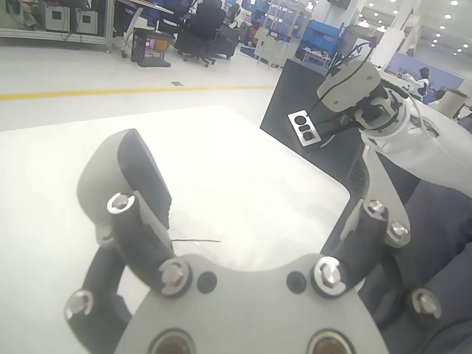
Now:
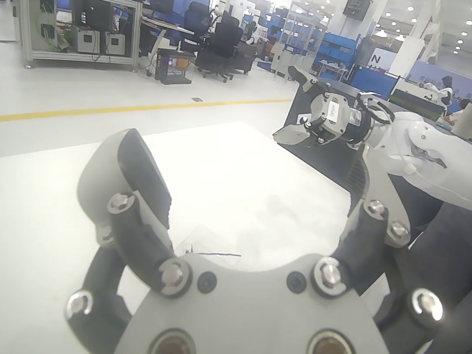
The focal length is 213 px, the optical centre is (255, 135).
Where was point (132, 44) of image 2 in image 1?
[105, 23]
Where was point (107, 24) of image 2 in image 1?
[78, 0]
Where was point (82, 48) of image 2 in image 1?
[51, 25]
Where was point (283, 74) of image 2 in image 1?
[266, 60]
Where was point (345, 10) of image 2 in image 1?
out of view
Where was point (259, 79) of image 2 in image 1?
[242, 65]
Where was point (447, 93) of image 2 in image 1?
[423, 84]
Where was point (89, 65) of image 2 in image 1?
[58, 44]
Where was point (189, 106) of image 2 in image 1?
[168, 90]
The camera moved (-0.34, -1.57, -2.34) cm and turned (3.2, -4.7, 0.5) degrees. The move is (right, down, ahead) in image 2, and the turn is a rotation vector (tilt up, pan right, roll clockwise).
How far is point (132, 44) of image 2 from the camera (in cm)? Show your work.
Same point in image 1: (105, 23)
Lens distortion: too large to triangulate
Depth: about 288.7 cm
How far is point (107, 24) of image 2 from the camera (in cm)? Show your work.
Same point in image 1: (78, 0)
Lens distortion: too large to triangulate
Depth: about 269.5 cm
